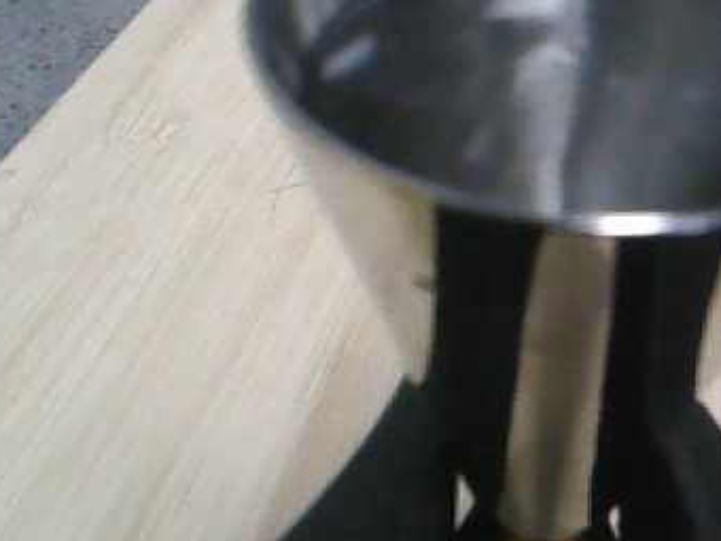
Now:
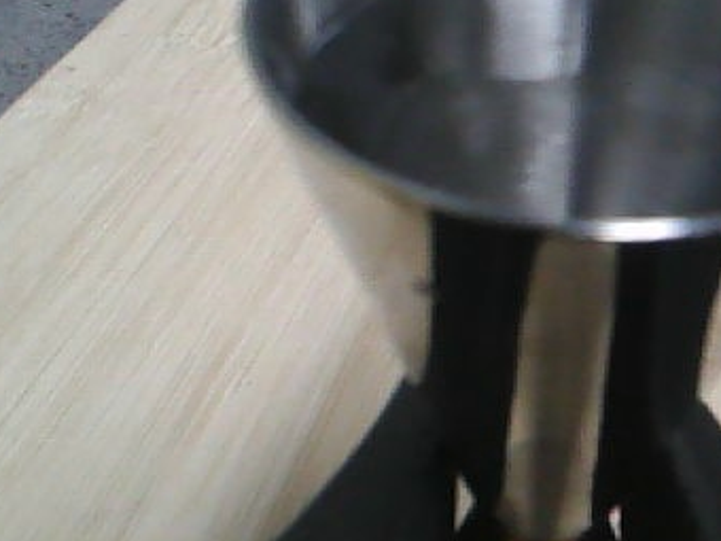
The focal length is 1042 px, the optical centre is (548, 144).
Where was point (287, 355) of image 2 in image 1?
[228, 469]
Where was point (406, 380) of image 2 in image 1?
on the gripper
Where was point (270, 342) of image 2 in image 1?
[211, 457]
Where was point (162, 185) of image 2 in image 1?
[102, 293]
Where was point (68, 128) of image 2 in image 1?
[9, 237]
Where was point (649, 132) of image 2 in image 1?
moved
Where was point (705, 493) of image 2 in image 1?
on the gripper
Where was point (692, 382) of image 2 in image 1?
on the gripper
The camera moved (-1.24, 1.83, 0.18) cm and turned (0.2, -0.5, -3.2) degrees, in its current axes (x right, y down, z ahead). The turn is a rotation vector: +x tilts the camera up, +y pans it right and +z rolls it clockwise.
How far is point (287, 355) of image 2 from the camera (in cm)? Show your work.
Same point in image 1: (228, 469)
Lens distortion: small
With the camera's turn undone = (228, 469) rotated by (-0.2, 0.5, 3.2) degrees = (220, 454)
Parallax in y = 454 - 355 = 99 px
Pixels from centre = 454 - 144 = 310 px
Depth = (focal length * move down - pixels from centre * move ahead) / parallax = (1042 * 1.83 - 310 * 0.18) / 99 = (1906.86 - 55.8) / 99 = 1851.06 / 99 = 18.7 cm
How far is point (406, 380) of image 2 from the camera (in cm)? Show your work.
Same point in image 1: it moves with the camera, so can't triangulate
Depth by eye ~ 10.7 cm
